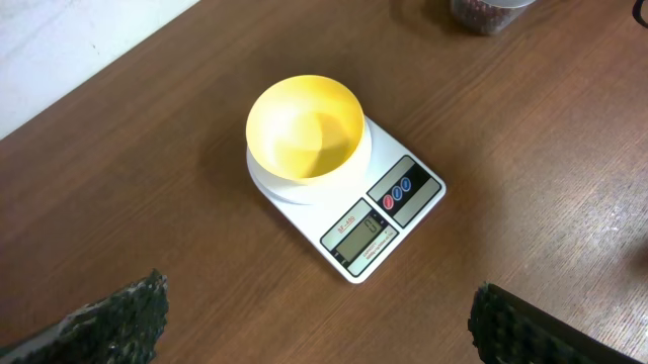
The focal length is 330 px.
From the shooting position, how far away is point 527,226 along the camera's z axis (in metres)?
0.357

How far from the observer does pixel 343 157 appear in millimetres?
355

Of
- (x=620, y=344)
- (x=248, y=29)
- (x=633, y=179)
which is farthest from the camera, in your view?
(x=248, y=29)

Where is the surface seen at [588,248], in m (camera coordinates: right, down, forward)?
(0.280, 0.070, 0.345)

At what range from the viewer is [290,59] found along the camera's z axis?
1.544ft

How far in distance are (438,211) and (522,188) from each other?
101 millimetres

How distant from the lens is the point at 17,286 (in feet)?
1.241

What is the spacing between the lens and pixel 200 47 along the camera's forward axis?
49.2 cm

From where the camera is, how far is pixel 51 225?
0.403 metres

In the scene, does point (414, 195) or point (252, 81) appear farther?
point (252, 81)

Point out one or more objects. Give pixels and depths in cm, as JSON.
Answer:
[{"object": "bowl", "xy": [305, 125], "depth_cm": 37.7}, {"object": "scale", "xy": [377, 222], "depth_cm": 35.4}]

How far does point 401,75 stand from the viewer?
44.4 centimetres

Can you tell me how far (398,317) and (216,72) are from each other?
40.1 cm

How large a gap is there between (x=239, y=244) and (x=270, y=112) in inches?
6.01

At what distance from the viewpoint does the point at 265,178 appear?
1.195 ft

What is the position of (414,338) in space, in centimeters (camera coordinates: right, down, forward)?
(9.0, 15.6, 32.6)

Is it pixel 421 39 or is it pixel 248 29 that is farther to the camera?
pixel 248 29

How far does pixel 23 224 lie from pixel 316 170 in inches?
14.82
